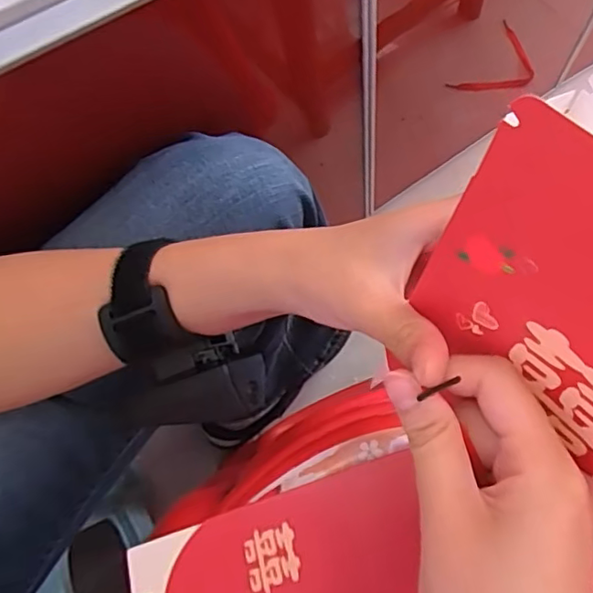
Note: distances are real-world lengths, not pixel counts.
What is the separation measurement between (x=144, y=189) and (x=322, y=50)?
46.0 centimetres

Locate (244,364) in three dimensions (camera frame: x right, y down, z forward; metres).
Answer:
(-0.023, 0.032, 0.317)

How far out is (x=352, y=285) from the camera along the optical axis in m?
0.235

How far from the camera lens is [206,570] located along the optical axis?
27.7cm

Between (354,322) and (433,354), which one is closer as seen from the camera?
(433,354)

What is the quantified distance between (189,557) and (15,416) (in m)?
0.158

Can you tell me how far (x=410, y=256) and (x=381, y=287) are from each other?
0.018 m

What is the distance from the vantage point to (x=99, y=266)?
311mm

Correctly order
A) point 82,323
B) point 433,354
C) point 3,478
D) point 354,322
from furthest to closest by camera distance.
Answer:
point 3,478 > point 82,323 > point 354,322 > point 433,354

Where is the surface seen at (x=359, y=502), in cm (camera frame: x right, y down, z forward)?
(3.2, 9.0, 27.7)

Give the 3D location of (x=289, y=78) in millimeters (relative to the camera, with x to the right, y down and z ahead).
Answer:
(-8, -314, 778)

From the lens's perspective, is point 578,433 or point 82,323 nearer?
point 578,433

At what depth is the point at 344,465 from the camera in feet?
0.938

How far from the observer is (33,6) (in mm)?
282

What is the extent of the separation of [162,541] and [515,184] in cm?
22.0

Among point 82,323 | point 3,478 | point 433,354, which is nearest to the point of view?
point 433,354

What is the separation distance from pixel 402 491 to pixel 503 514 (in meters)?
0.103

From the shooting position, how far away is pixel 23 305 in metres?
0.318

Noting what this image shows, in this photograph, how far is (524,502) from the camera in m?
0.175

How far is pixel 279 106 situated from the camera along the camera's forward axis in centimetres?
83.2

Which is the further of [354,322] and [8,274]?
[8,274]

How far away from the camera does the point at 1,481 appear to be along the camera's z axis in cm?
38.9

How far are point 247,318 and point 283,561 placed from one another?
106mm
